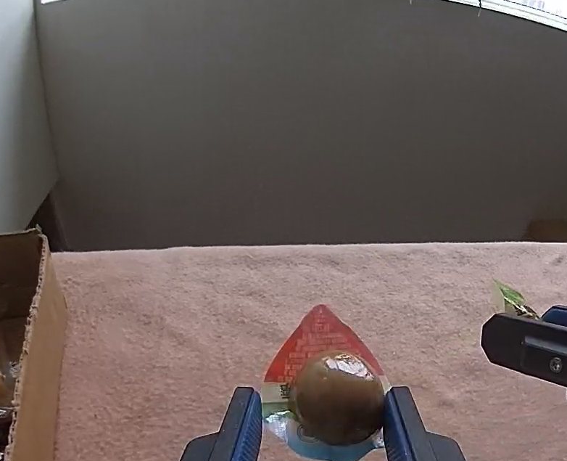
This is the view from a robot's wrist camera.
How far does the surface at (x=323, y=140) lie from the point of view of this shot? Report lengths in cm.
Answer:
75.6 cm, roughly.
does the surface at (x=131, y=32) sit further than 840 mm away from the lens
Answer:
No
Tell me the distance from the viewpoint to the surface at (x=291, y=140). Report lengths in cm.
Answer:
It's roughly 75.1 cm from the lens.
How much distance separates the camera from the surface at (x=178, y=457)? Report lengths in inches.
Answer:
Estimated at 7.8 in.
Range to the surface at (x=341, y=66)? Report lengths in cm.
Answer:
The surface at (x=341, y=66) sits about 68.8 cm away.
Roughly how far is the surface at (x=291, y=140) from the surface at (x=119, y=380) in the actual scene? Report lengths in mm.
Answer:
That's roughly 578 mm.
